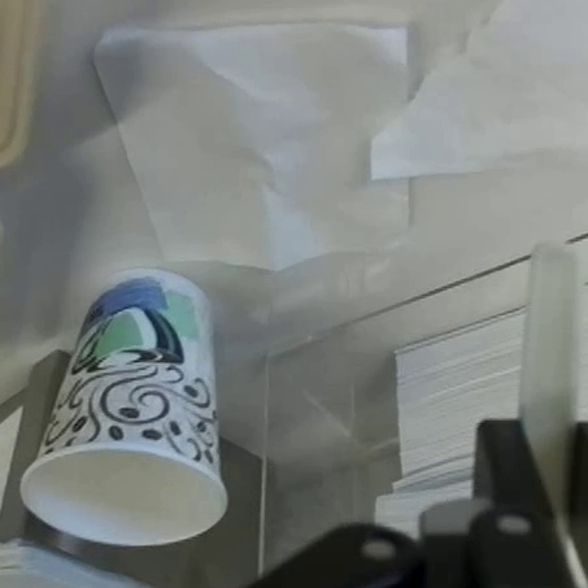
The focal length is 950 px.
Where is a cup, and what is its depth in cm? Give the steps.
Location: (120, 486)
Opposite edges: (106, 291), (128, 544)
Apparent size = sqrt((128 - 106)^2 + (544 - 291)^2) = 254 px
Physical size: about 12.2 cm
Depth = focal length * physical size / apparent size = 950 * 12.2 / 254 = 45.6 cm
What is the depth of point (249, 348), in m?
0.519
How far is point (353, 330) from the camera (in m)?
0.510
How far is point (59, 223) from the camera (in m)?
0.440
